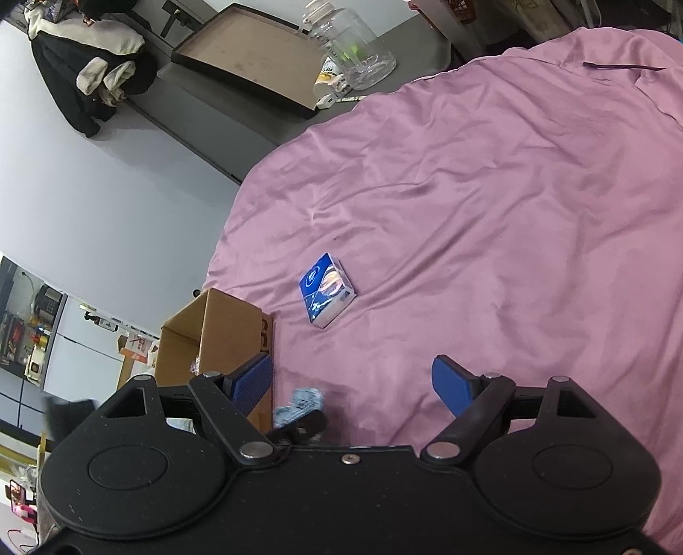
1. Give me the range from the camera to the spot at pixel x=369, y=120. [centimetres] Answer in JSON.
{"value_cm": 43.3}
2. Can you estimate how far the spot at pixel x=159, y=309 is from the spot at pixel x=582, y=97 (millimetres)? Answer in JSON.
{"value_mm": 1608}
